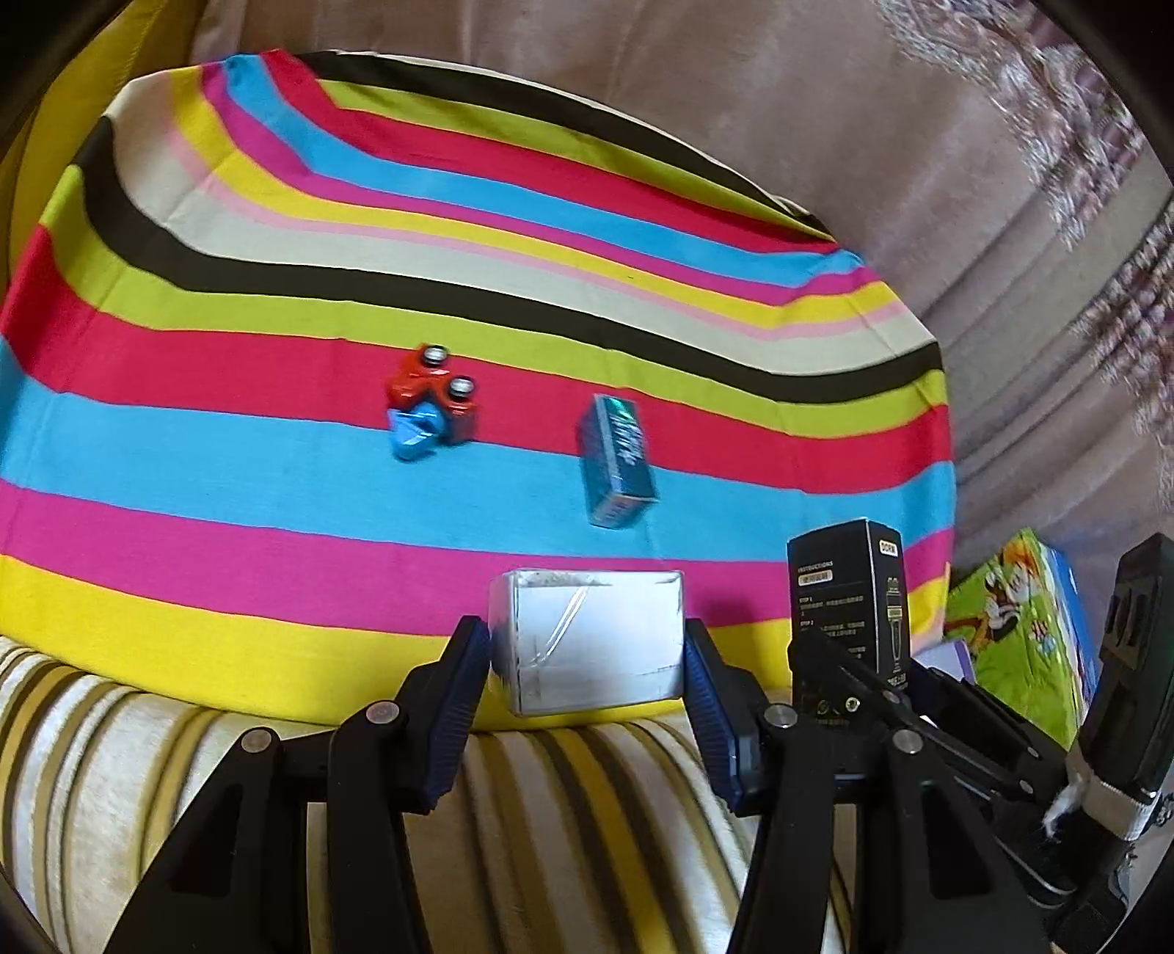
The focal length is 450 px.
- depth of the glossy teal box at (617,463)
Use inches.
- 9.1 in
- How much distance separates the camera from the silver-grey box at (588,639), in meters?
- 0.099 m
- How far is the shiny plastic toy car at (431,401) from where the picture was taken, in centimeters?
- 21.1 cm
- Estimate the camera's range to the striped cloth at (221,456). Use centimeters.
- 17.4 cm
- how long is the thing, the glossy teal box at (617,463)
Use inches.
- 3.0 in
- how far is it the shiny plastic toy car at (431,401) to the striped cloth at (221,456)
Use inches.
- 4.6 in
